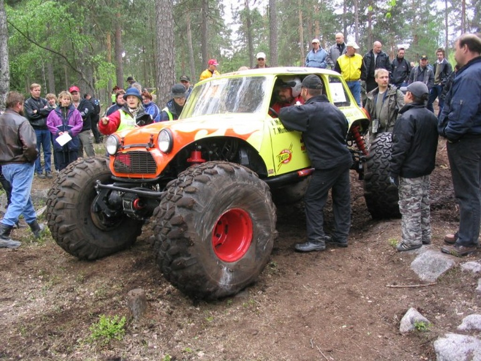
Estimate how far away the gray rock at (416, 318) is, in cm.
318.0
